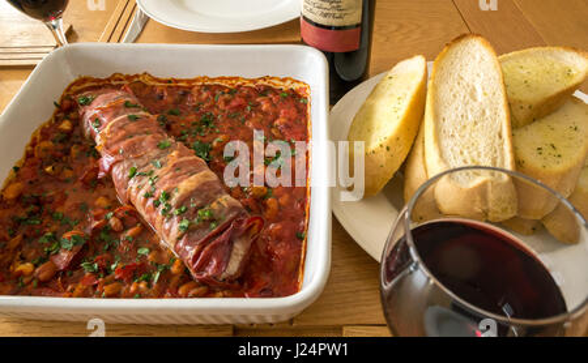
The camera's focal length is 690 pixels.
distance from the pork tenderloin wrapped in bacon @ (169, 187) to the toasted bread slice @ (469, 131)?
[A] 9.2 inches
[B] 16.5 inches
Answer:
[A]
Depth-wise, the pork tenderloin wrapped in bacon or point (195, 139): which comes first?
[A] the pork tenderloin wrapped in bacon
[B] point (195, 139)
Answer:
[A]
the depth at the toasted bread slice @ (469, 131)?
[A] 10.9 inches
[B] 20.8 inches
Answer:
[B]
